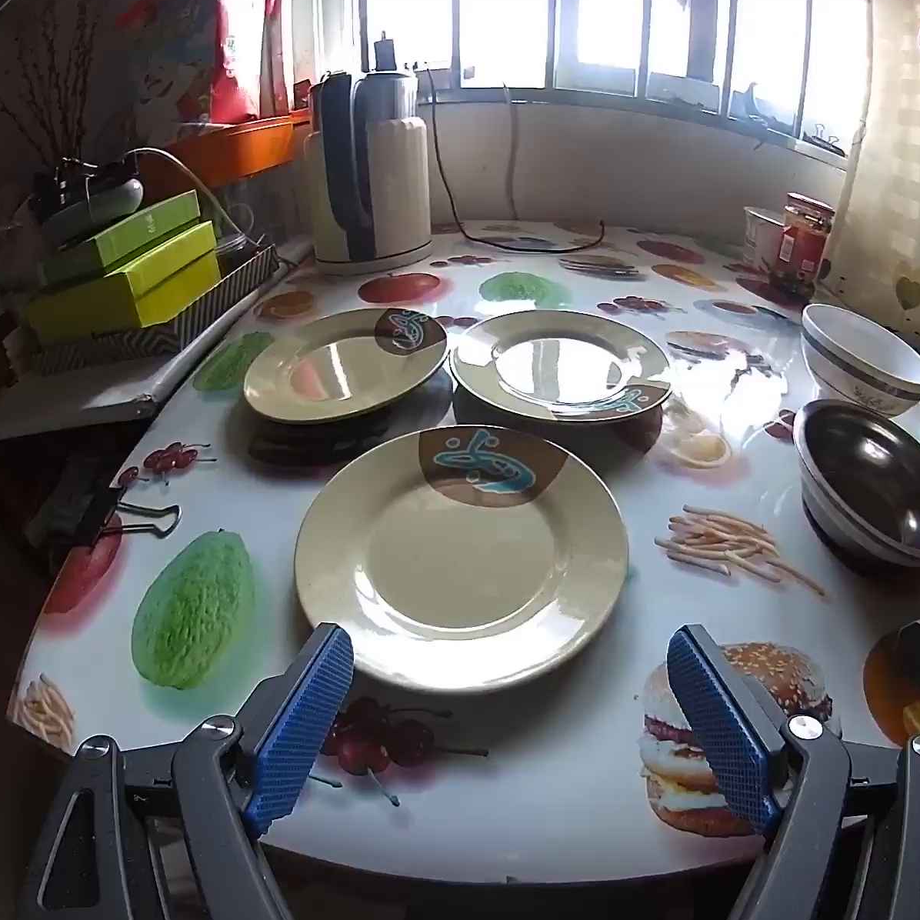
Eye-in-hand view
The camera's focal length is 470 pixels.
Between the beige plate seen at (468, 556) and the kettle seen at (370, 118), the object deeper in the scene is the kettle.
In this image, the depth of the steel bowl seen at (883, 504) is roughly 0.23m.
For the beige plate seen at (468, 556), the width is 0.15m.
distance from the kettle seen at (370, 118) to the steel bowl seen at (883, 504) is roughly 0.56m
